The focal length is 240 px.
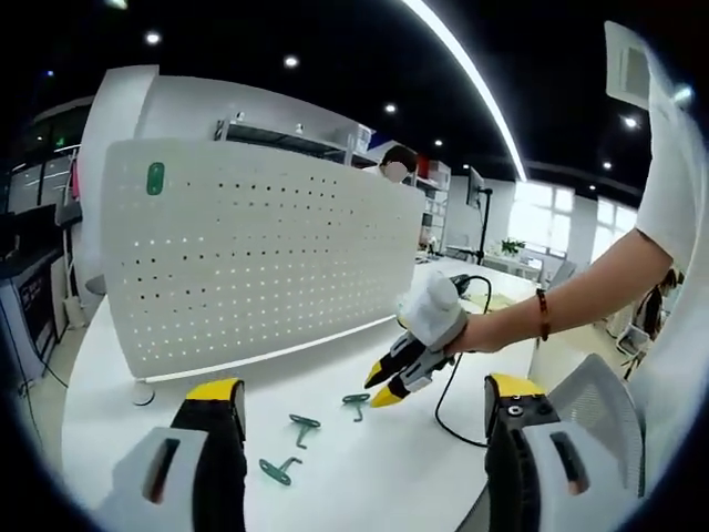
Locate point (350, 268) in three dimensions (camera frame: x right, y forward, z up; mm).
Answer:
(-21, 502, 6)

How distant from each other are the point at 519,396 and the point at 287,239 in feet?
1.233

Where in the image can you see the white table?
(366, 477)

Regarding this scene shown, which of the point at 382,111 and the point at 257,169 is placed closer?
the point at 257,169

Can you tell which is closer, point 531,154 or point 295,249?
point 295,249

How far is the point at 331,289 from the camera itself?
479 mm

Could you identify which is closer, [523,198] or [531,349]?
[531,349]

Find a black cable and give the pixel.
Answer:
[437,411]

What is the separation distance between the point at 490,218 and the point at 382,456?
6074 millimetres

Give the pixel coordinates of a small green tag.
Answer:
(155, 177)

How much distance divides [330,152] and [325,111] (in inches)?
31.18

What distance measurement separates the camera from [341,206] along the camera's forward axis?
0.439 meters

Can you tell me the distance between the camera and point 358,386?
37.3 cm

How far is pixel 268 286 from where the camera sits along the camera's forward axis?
37.6cm

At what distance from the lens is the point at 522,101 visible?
1994mm

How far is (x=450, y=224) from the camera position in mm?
5283

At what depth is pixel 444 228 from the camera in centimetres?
501.9

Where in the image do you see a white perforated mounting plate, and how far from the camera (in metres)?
(255, 266), 0.350 metres

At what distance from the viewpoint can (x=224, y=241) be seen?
0.302 meters

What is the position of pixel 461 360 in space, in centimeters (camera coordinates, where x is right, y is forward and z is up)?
(23.1, 47.4, -20.4)

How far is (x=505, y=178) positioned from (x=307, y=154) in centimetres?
484.5
